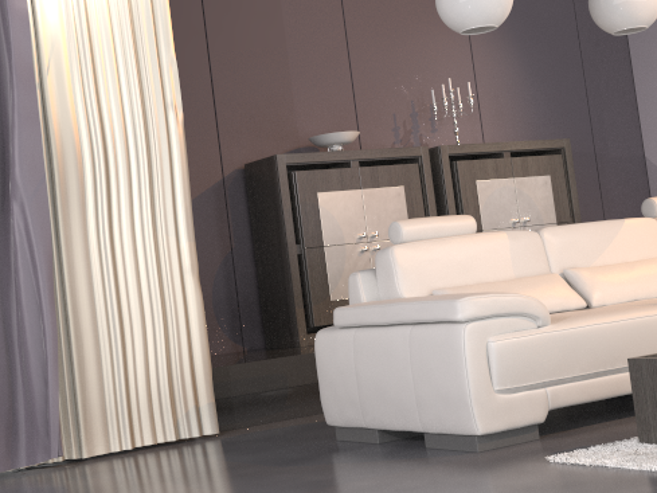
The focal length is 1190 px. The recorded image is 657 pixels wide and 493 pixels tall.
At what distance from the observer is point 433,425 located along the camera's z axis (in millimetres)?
4275

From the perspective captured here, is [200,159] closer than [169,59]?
No

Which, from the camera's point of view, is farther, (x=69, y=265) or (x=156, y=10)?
(x=156, y=10)

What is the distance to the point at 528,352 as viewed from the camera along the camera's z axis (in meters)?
4.23

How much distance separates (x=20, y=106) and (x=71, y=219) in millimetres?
550

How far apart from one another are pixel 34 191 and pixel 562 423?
7.51 feet

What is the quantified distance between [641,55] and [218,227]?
145 inches

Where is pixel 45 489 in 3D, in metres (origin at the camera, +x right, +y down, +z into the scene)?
(-1.04, 0.89, 4.31)

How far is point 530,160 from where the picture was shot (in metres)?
7.64

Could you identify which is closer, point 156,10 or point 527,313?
point 527,313

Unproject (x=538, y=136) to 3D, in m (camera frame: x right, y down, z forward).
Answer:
(1.41, -0.75, 8.28)

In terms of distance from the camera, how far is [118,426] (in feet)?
16.8

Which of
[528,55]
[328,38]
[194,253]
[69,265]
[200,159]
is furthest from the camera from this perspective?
[528,55]

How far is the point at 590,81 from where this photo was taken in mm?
8605

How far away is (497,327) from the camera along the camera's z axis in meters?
4.19

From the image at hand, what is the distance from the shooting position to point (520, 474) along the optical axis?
3629 mm

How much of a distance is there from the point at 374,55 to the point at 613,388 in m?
3.62

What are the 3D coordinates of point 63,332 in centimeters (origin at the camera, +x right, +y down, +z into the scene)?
(-113, 37, 502)

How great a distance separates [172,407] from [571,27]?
4.65m

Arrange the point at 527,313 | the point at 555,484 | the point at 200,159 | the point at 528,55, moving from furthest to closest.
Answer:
1. the point at 528,55
2. the point at 200,159
3. the point at 527,313
4. the point at 555,484

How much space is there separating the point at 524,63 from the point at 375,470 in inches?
192

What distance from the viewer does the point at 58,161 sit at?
16.6ft

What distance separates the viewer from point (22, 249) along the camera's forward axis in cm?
483
